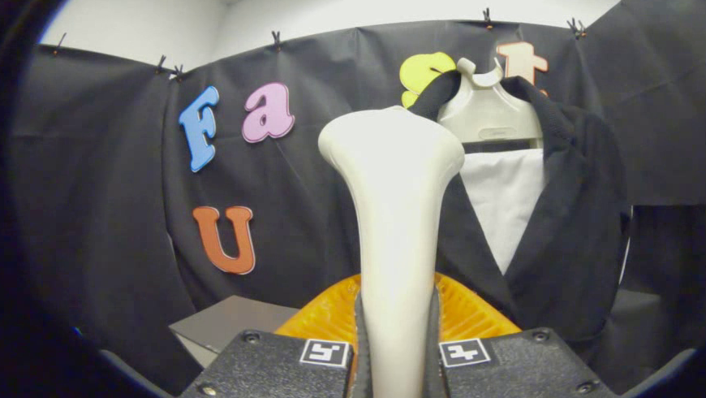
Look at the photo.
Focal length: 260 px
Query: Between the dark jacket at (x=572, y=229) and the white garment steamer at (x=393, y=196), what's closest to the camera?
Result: white garment steamer
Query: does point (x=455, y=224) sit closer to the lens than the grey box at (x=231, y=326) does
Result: yes
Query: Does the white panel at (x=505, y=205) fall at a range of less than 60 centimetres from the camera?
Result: yes
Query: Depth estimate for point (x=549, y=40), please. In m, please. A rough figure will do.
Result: 0.60
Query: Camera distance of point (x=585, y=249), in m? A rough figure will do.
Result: 0.22
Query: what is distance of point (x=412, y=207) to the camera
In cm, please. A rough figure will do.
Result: 12
